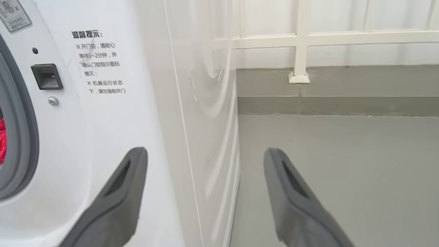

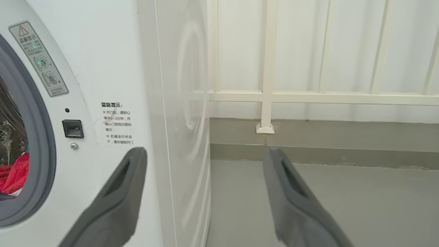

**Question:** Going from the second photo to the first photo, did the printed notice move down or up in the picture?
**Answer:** up

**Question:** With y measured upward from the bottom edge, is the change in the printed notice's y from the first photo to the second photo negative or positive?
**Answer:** negative

